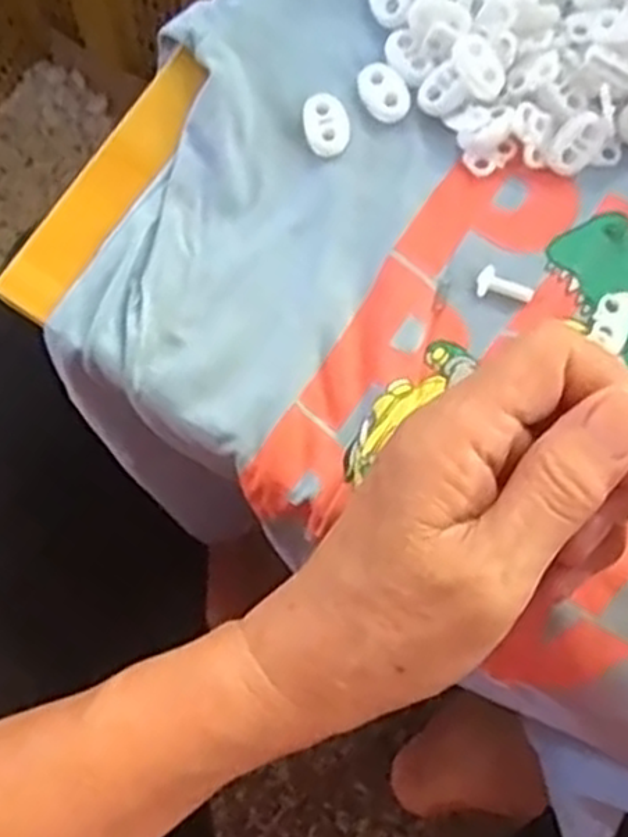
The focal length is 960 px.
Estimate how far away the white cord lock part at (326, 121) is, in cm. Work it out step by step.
Endpoints: (326, 93), (326, 158)
True span ≈ 2.3 cm
Apparent span = 158 − 93 = 65 px
Depth = focal length × true span / apparent span = 960 × 2.3 / 65 = 34.0 cm
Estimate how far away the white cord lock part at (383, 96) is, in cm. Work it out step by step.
Endpoints: (365, 66), (401, 118)
True span ≈ 2.3 cm
Apparent span = √((401 − 365)² + (118 − 66)²) = 63 px
Depth = focal length × true span / apparent span = 960 × 2.3 / 63 = 35.0 cm
